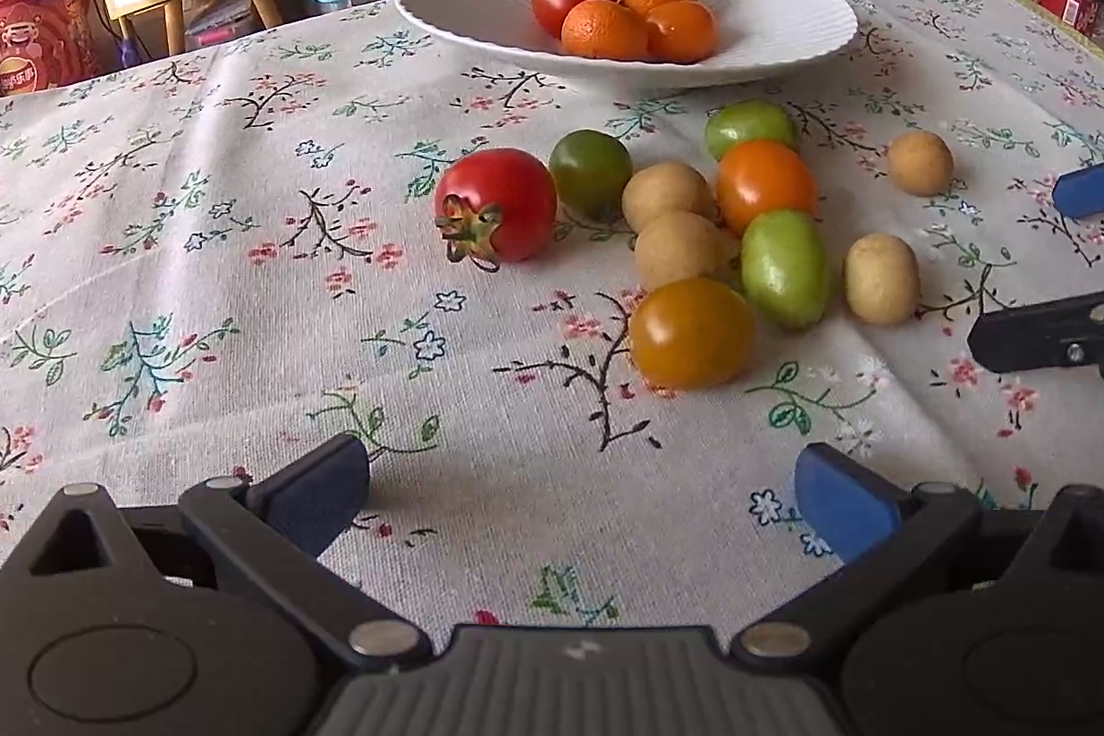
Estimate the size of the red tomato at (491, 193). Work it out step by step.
True size ≈ 3.5 cm
Edges: (477, 152), (514, 261)
Size in the image = √((514 - 477)² + (261 - 152)²) = 115 px
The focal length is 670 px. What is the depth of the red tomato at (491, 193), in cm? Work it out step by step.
Distance from the camera = focal length × true size / size in the image = 670 × 3.5 / 115 = 20.4 cm
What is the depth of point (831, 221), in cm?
21.5
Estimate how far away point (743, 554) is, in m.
0.136
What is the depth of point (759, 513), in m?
0.143
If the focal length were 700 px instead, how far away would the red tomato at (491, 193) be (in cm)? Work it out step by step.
Distance from the camera = focal length × true size / size in the image = 700 × 3.5 / 115 = 21.3 cm
